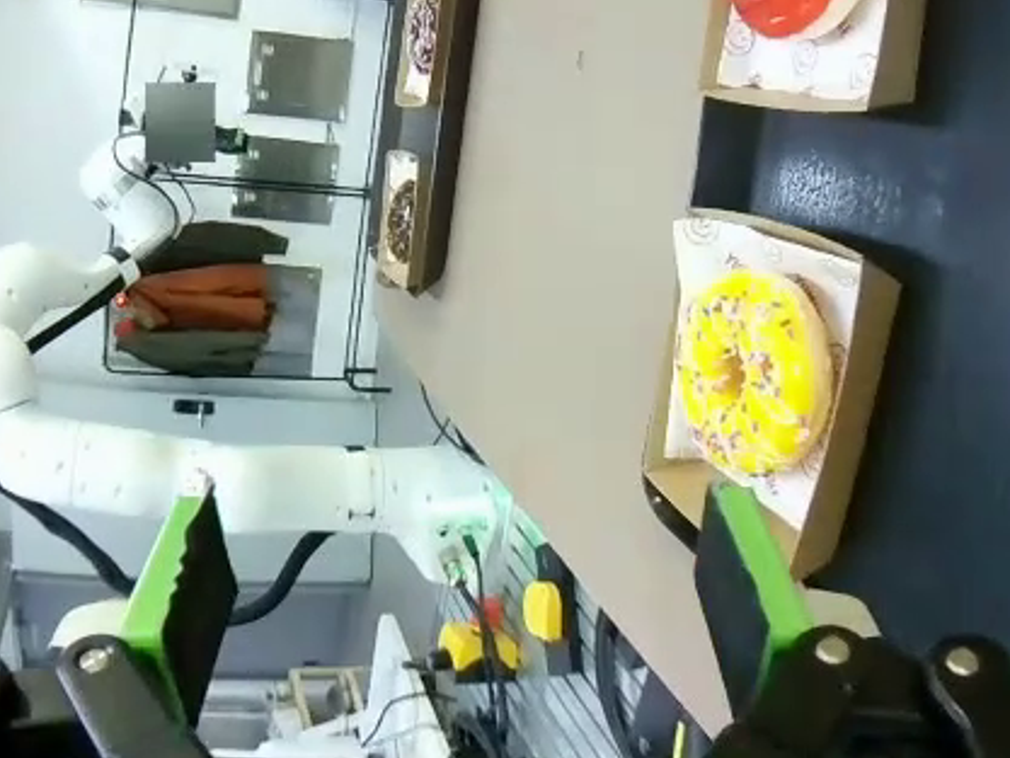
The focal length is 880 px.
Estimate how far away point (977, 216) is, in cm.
28.7
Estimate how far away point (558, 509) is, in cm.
62.6
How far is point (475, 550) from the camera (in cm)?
106.7
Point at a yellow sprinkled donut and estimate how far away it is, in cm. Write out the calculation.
Position in the image: (756, 371)
Endpoints: (755, 272), (755, 473)
Size in the image = 473 − 272 = 201 px
Real size ≈ 8.9 cm
Depth = focal length × real size / size in the image = 880 × 8.9 / 201 = 39.0 cm
